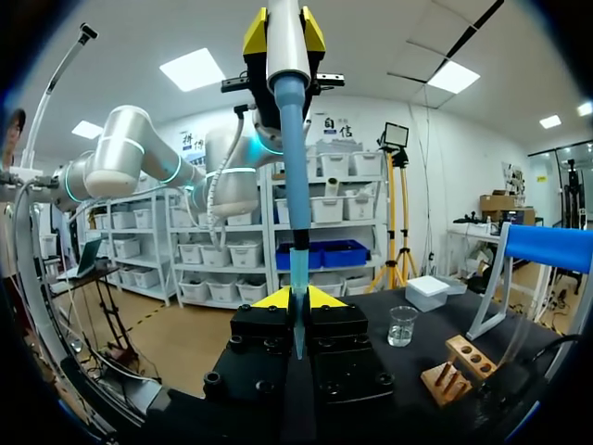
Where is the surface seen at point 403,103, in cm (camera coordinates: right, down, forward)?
(153.3, -167.6, 225.7)

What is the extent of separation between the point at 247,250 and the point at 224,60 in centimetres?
197.5

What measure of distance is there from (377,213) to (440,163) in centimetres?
138.4

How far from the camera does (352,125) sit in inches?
89.92

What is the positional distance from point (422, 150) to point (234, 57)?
263.2cm

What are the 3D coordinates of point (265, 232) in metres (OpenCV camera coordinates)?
(-0.325, 0.148, 1.801)

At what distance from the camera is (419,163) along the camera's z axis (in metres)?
2.272

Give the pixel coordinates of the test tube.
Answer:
(297, 324)

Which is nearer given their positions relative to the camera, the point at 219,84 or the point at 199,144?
the point at 219,84

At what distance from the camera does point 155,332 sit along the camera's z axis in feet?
4.075

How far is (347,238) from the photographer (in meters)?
2.332

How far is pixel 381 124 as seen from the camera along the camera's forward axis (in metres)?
2.276

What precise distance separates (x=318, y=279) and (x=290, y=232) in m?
0.676

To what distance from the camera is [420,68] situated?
1430 mm

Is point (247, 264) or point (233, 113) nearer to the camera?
point (247, 264)

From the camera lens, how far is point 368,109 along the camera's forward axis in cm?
227.6

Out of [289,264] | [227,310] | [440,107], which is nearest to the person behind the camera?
[289,264]

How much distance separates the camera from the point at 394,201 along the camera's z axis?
1.653 metres
